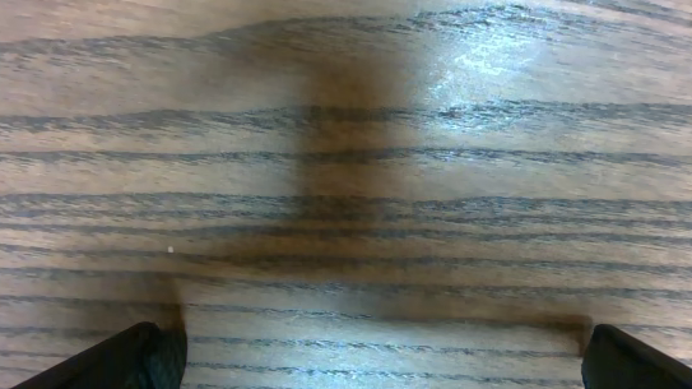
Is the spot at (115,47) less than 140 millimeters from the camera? Yes.
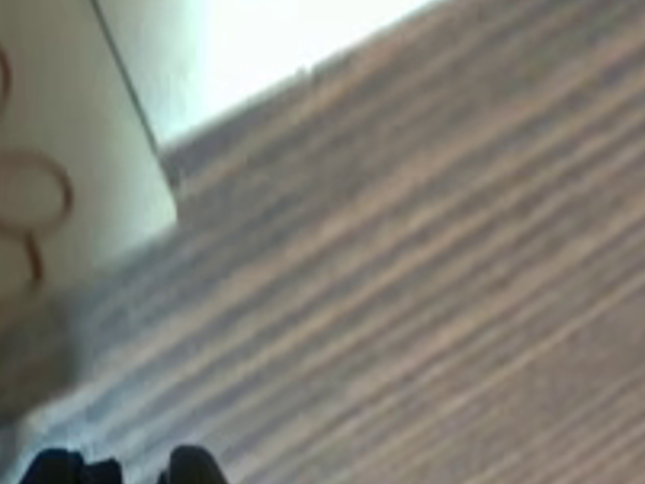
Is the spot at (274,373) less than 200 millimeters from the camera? Yes.
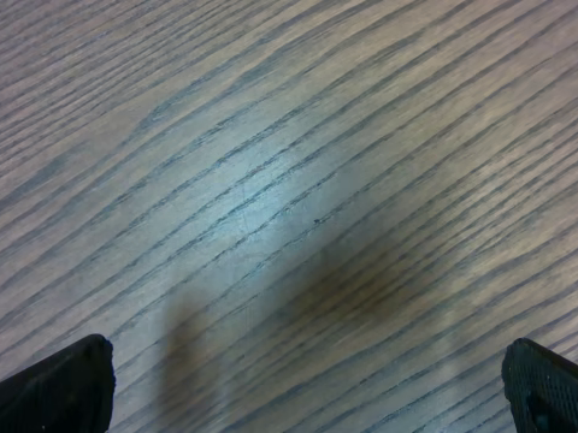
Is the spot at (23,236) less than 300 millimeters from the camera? Yes.
